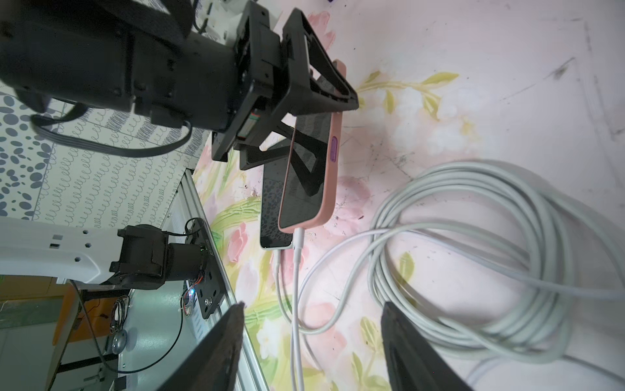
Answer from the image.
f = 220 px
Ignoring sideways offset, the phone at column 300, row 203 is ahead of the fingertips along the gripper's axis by 94 millimeters.
